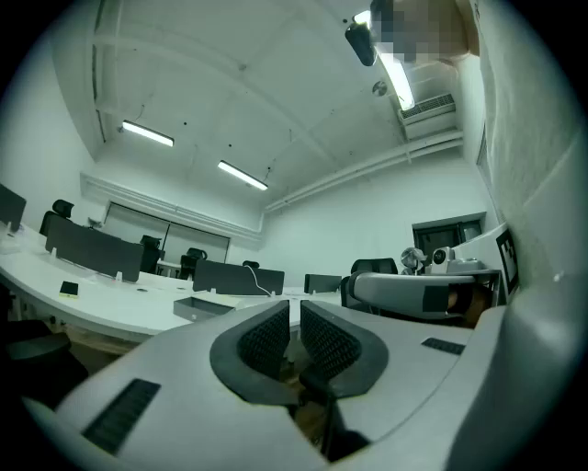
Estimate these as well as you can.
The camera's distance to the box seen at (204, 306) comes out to 0.5m.
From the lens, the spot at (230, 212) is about 3.8m away.
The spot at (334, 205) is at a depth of 2.9m.
